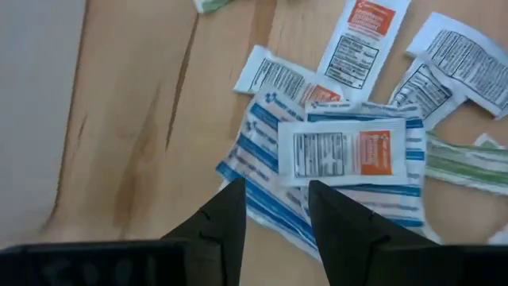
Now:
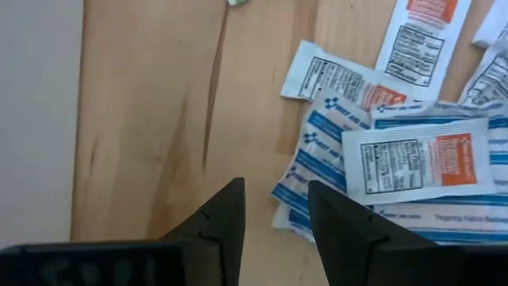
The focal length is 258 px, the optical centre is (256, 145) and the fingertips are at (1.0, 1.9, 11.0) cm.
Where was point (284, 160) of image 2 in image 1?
[229, 143]
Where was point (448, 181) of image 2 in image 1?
[366, 171]
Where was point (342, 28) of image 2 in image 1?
[291, 36]
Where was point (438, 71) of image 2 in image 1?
[371, 76]
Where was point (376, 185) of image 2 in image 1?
[304, 170]
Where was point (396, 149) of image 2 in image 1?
[323, 140]
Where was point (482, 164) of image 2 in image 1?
[399, 159]
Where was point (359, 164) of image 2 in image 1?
[290, 151]
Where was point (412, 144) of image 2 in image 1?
[337, 136]
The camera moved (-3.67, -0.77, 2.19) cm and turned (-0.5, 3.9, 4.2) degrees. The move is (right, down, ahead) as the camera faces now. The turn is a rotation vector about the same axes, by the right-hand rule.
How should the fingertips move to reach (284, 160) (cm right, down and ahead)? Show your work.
Match in image 1: (229, 143)
Lens distortion: small
With the camera's turn undone = (229, 143) rotated by (0.5, -3.9, -4.2) degrees = (211, 143)
Disparity in x = 211 − 284 = -73 px
Pixels from centre = 211 − 256 = -45 px
Depth = (focal length × move right − pixels from centre × move ahead) ÷ disparity = (258 × (-3.67) − (-45) × 2.19) ÷ (-73) = (-946.86 − (-98.55)) ÷ (-73) = -848.31 ÷ (-73) = 11.6 cm
Right of the camera = (x − centre x) × depth ÷ focal length = (284 − 256) × 11.6 ÷ 258 = 1.3 cm
Down from the camera = (y − centre y) × depth ÷ focal length = (160 − 145) × 11.6 ÷ 258 = 0.7 cm
Offset = (right, down, depth) − fingertips = (1.3, 0.7, 11.6) − (1.0, 1.9, 11.0) = (0.3, -1.2, 0.6) cm
Between the fingers? maybe
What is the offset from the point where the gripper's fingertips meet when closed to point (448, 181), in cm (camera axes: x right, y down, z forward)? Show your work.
Match in image 1: (366, 171)
Lens distortion: small
With the camera's turn undone = (366, 171) rotated by (0.5, -3.9, -4.2) degrees = (347, 161)
Disparity in x = 347 − 448 = -101 px
Pixels from centre = 347 − 256 = 91 px
Depth = (focal length × move right − pixels from centre × move ahead) ÷ disparity = (258 × (-3.67) − 91 × 2.19) ÷ (-101) = (-946.86 − 199.29) ÷ (-101) = -1146.15 ÷ (-101) = 11.3 cm
Right of the camera = (x − centre x) × depth ÷ focal length = (448 − 256) × 11.3 ÷ 258 = 8.4 cm
Down from the camera = (y − centre y) × depth ÷ focal length = (181 − 145) × 11.3 ÷ 258 = 1.6 cm
Offset = (right, down, depth) − fingertips = (8.4, 1.6, 11.3) − (1.0, 1.9, 11.0) = (7.4, -0.3, 0.3) cm
Between the fingers? no
